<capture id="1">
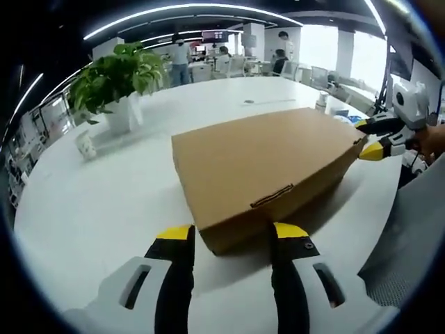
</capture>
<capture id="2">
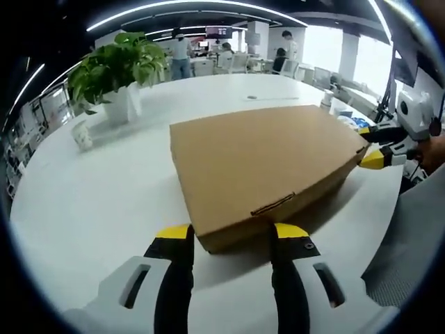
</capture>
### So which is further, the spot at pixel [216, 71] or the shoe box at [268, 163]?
the spot at pixel [216, 71]

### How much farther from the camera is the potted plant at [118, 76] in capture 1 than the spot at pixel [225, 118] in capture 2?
92 millimetres

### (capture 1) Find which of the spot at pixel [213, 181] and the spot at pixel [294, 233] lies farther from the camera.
the spot at pixel [213, 181]

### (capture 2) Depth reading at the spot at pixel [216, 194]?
roughly 106 millimetres

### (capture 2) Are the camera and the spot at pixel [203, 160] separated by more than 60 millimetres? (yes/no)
yes

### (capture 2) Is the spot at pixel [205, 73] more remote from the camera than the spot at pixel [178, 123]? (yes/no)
yes

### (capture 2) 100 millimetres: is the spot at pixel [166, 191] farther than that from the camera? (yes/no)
yes

